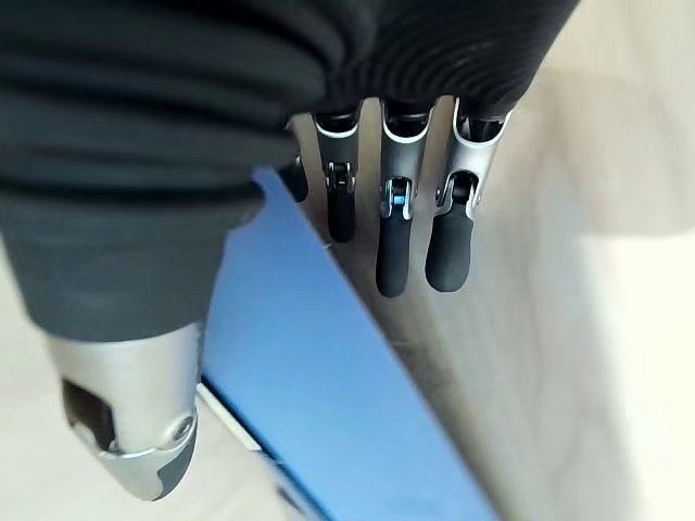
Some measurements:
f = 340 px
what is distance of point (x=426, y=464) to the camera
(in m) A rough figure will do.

Approximately 0.14 metres

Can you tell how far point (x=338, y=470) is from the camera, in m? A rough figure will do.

Approximately 0.13 metres

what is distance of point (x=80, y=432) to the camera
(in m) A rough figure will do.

Approximately 0.07 metres

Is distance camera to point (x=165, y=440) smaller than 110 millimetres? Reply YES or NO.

YES

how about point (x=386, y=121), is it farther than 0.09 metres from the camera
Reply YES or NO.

YES

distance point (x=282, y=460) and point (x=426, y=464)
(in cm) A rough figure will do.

Approximately 6 centimetres

